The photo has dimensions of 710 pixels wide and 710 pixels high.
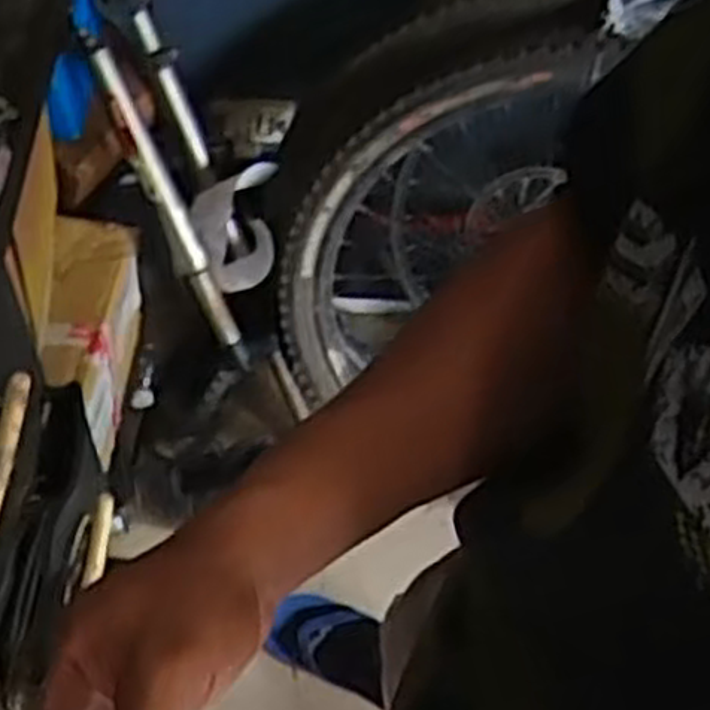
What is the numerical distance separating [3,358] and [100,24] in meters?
0.534

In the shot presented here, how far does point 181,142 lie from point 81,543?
0.648m

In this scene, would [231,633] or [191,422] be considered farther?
[191,422]

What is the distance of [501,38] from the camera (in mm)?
1254

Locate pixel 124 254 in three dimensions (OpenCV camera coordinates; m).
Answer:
(-0.264, -0.115, 1.255)

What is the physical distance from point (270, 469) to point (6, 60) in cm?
53.2

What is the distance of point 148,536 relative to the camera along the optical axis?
1505 mm

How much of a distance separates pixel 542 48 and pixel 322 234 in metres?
0.329

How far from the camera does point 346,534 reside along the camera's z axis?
0.444 meters

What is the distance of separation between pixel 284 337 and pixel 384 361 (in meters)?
0.983

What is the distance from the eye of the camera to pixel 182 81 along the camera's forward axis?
4.512 feet

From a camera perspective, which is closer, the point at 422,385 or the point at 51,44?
the point at 422,385

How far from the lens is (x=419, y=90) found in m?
1.219

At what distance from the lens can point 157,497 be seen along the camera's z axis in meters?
1.502

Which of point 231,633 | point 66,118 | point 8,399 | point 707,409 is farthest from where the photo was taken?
point 66,118

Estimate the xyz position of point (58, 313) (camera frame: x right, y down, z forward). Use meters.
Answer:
(-0.350, -0.048, 1.291)

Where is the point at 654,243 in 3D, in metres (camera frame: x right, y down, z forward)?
(0.093, -0.035, 0.363)

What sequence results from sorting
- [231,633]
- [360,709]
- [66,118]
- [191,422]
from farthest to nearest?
[191,422]
[360,709]
[66,118]
[231,633]

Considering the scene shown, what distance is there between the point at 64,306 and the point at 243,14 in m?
0.421

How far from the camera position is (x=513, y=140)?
5.140 feet

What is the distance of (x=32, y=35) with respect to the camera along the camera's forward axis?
858 millimetres

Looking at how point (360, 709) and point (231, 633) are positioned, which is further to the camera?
point (360, 709)

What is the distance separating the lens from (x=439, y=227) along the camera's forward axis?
170.4 centimetres
